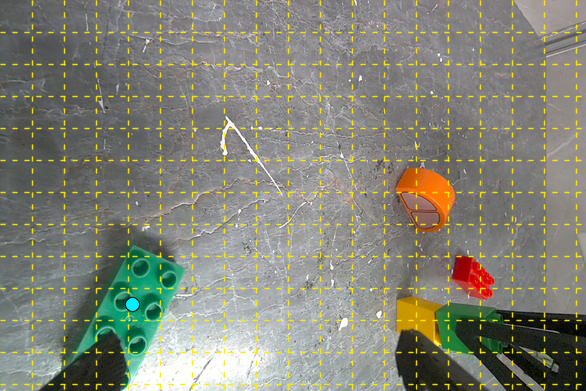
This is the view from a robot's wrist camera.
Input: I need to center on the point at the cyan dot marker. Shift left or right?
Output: Left
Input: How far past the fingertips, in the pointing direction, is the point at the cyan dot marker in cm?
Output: Around 4 cm
